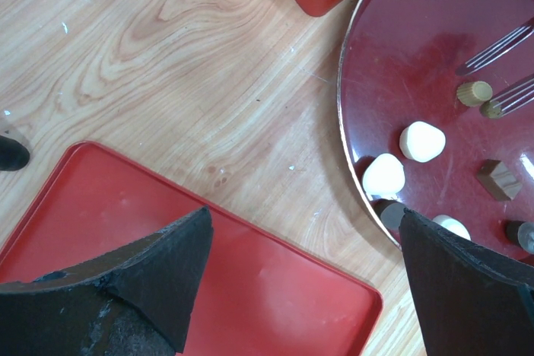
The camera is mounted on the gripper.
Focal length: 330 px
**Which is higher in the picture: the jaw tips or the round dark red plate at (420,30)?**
The round dark red plate at (420,30) is higher in the picture.

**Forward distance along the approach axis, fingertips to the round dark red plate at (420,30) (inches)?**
Approx. 7.4 inches.

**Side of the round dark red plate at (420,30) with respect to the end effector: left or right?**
Going by the photo, right.

